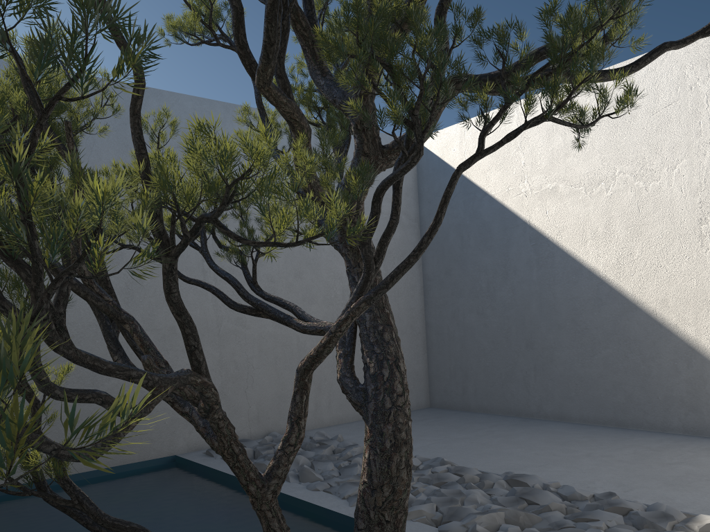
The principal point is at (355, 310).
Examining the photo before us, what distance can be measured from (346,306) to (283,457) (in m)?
0.47

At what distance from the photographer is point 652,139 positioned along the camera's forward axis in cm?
443

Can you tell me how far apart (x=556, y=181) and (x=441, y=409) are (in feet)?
7.95

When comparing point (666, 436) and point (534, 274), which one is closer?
point (666, 436)

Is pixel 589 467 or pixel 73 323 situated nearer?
pixel 589 467

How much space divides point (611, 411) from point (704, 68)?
2519 millimetres

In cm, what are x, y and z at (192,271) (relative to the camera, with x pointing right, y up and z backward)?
(-125, 30, -472)

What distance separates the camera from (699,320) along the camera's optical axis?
13.9 ft

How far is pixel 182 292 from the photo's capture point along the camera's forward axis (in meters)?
4.67

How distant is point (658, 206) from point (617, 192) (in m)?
0.34

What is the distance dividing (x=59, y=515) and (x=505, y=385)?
370 centimetres

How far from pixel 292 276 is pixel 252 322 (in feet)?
1.84

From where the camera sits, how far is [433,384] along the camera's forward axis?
6210 mm

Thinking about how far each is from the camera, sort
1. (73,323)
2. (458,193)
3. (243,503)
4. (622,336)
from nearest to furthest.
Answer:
(243,503) → (73,323) → (622,336) → (458,193)

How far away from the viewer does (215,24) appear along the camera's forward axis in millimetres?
2292

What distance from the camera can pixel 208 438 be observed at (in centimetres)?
165

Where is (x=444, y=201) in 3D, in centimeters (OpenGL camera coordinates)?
(21, 26, -144)

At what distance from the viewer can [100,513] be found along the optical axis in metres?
1.59

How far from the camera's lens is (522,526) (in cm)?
271

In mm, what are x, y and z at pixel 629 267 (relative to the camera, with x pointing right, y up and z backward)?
(2059, 325, -4592)

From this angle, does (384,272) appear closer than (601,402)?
No

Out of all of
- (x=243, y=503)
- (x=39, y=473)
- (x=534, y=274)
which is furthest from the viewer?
(x=534, y=274)

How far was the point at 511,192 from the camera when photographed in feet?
17.7
